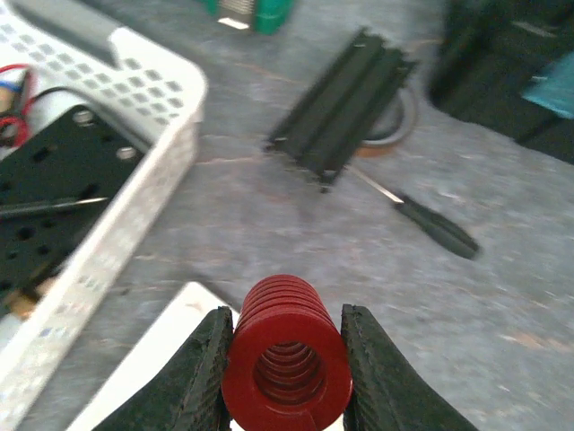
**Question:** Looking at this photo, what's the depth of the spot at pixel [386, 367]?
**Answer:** 6.6 centimetres.

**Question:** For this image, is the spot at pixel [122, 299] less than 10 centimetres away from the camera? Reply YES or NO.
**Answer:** NO.

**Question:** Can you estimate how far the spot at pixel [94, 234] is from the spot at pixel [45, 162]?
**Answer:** Looks like 10.1 centimetres.

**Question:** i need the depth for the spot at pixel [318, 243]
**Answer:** 27.5 centimetres from the camera.

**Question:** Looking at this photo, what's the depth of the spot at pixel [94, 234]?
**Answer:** 17.0 centimetres.

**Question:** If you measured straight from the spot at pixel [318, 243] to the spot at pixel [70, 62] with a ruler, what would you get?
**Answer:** Straight line: 22.1 centimetres.

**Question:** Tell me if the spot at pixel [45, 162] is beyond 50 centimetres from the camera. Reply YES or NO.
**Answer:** NO.

